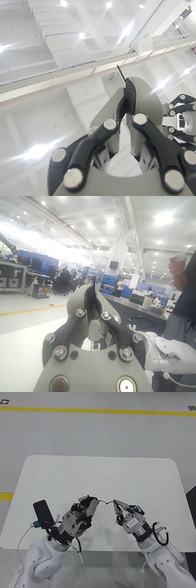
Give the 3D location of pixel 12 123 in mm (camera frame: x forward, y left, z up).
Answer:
(4579, 2591, -751)

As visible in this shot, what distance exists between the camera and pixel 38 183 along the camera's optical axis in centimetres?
429.6

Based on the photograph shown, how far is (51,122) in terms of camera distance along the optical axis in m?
4.848

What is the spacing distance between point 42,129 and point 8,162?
122.2cm

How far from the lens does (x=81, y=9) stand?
20.690 feet

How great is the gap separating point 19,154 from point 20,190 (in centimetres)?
93.9

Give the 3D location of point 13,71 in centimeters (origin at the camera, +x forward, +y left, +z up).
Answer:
(493.2, 286.8, 91.9)

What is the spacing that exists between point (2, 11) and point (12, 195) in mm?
6524

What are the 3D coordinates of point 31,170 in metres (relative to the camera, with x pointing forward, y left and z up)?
(4.354, 1.928, -2.091)

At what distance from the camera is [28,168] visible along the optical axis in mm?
4351

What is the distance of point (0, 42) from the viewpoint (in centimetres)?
515.3

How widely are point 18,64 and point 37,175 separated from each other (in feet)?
11.986

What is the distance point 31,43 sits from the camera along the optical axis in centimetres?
545.4

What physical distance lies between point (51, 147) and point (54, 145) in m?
0.109

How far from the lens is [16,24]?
18.154 feet

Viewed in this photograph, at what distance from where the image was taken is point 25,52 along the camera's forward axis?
526.8 cm

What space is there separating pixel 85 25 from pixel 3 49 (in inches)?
137.86

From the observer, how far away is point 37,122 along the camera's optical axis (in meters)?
4.752
